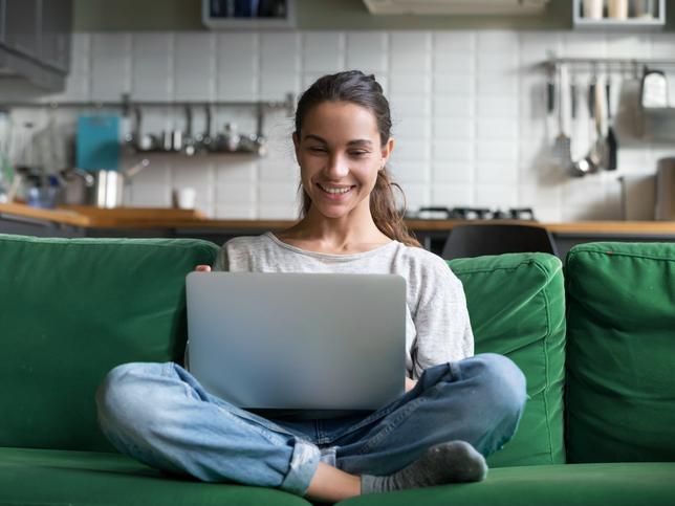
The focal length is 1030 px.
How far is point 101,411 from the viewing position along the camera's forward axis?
158cm

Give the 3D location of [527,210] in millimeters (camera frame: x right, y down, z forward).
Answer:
(865, -195, 4676)

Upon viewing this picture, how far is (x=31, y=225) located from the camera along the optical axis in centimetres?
412

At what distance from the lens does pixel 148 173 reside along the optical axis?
518cm

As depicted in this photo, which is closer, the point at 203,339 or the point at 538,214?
the point at 203,339

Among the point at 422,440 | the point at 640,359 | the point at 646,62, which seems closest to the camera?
the point at 422,440

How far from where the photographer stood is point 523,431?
6.07 ft

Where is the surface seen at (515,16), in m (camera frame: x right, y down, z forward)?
(0.87, -1.17, 5.06)

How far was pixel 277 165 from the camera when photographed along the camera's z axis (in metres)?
5.12

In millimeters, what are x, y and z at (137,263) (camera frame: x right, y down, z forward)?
(-392, 21, 2016)

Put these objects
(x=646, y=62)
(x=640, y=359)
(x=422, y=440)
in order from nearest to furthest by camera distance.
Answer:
(x=422, y=440), (x=640, y=359), (x=646, y=62)

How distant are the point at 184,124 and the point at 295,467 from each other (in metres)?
3.83

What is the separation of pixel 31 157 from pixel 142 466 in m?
3.80

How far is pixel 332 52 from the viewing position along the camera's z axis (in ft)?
16.8

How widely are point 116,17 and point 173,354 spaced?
12.0 feet

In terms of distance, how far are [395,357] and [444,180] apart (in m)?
3.50

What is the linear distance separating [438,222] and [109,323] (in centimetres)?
247

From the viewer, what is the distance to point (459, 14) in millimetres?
5062

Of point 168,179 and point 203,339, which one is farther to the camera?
point 168,179

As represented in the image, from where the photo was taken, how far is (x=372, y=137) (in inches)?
77.8

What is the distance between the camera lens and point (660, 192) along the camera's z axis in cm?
470

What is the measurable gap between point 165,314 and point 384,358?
0.54 m

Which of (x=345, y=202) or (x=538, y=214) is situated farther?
(x=538, y=214)
